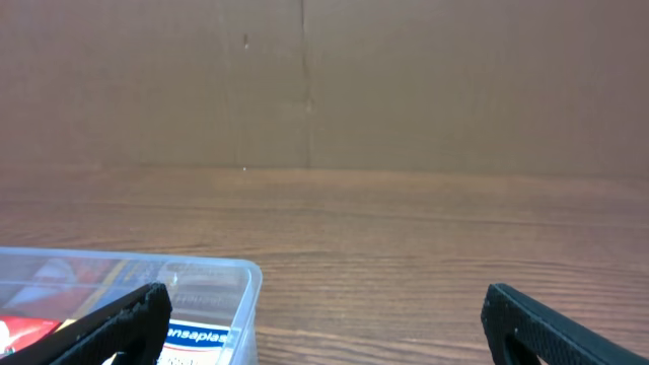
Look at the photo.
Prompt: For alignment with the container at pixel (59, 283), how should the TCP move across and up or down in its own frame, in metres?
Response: Move the gripper 0.218 m left and 0.118 m down.

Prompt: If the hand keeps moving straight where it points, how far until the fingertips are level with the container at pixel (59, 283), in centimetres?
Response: 13.7 cm in the pointing direction.

